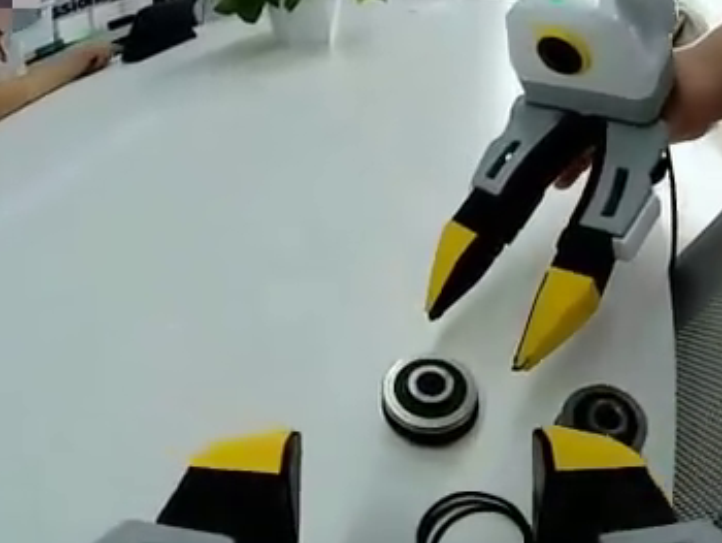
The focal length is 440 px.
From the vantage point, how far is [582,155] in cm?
21.9

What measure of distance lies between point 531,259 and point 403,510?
181 millimetres

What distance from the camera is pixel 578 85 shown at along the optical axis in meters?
0.170

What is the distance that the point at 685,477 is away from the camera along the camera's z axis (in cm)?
15.9

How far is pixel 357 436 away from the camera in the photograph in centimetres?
19.0

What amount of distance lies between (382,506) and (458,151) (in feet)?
1.040

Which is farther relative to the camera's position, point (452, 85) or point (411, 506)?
point (452, 85)

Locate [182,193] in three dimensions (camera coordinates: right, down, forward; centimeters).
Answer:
(-16.1, -6.6, 36.3)

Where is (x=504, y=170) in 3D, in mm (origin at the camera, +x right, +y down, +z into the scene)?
(73, -52, 212)

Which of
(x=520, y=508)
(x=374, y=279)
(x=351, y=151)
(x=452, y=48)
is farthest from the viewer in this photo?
(x=452, y=48)

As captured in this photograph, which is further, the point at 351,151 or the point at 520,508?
the point at 351,151

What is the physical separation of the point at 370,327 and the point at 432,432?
0.079m

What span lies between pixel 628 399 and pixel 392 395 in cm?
10.8

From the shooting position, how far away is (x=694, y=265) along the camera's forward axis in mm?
239

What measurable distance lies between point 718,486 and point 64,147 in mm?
733

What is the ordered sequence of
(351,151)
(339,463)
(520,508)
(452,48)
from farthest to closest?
(452,48) > (351,151) > (339,463) > (520,508)

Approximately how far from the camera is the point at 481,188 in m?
0.216

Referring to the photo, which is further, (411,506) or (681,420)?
(681,420)

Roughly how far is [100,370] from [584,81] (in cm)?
30.0

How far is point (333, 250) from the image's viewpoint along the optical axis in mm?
290

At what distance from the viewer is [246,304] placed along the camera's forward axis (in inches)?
10.15

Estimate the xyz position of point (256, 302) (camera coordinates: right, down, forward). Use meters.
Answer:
(-0.063, 0.019, 0.258)

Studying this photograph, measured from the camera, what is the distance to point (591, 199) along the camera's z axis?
174 millimetres
